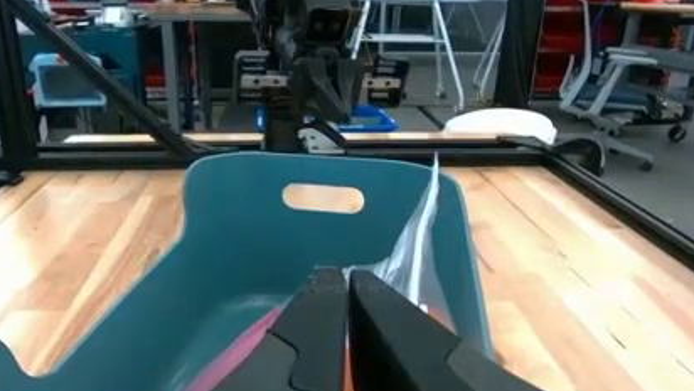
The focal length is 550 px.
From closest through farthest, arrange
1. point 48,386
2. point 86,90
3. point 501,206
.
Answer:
point 48,386, point 501,206, point 86,90

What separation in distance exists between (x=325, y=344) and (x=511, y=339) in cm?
36.1

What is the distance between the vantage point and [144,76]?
7.883 ft

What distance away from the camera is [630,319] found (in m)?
0.44

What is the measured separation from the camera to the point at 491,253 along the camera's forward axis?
0.53 m

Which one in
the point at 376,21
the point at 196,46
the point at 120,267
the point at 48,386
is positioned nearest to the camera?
the point at 48,386

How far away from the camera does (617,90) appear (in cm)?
350.3

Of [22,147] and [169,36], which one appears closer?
[22,147]

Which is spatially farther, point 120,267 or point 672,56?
point 672,56

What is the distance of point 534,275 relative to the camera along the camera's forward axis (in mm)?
492

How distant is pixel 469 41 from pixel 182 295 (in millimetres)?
4696

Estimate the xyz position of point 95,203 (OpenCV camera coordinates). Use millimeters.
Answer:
(-290, 9, 602)

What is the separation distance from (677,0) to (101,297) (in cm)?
418.3

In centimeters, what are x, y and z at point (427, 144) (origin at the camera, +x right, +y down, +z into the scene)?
(11.2, -7.4, 80.4)

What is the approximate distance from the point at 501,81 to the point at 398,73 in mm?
3904

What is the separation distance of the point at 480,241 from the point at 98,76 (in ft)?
1.66

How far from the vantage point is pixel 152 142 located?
762 mm

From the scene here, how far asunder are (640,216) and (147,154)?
1.942 ft

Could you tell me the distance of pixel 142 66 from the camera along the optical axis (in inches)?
93.13

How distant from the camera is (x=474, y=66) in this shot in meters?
4.76

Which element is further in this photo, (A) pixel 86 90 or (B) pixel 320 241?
(A) pixel 86 90

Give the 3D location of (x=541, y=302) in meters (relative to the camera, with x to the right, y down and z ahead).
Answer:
(0.153, 0.085, 0.452)

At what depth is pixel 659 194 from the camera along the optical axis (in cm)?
304.9
